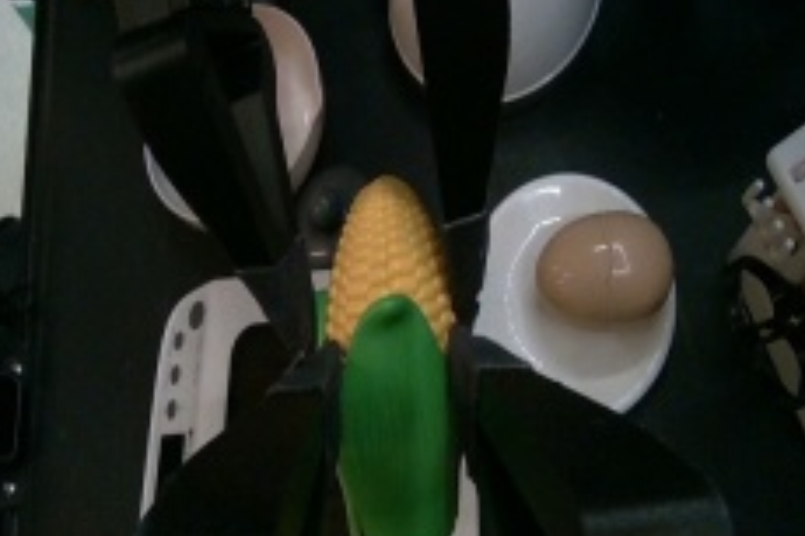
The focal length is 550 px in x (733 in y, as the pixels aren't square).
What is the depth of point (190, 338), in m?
0.296
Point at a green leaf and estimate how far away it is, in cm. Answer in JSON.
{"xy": [397, 446], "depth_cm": 13.5}
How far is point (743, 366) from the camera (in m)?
0.244
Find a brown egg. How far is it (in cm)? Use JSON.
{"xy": [607, 271], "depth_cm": 23.3}
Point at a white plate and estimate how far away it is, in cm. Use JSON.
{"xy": [586, 348], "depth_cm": 25.4}
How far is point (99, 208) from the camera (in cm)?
37.5
